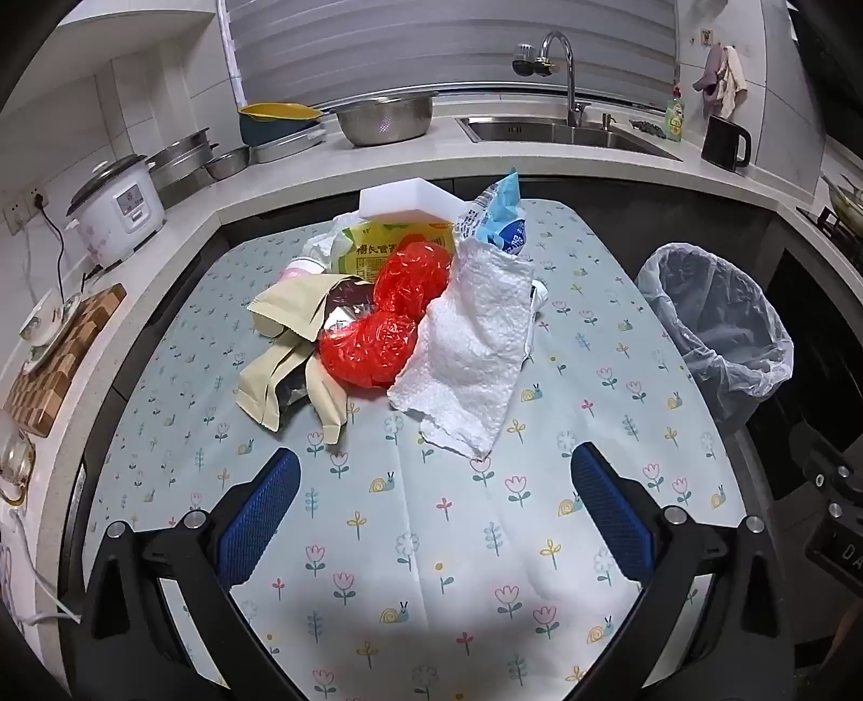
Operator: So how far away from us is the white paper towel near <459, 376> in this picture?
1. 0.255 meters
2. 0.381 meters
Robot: 1. 0.255 meters
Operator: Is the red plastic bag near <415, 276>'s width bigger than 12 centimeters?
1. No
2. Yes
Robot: 1. No
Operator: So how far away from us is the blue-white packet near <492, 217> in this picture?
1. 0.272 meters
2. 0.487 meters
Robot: 1. 0.272 meters
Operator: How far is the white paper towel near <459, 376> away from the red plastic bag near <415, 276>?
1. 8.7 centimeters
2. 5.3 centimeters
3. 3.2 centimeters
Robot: 1. 8.7 centimeters
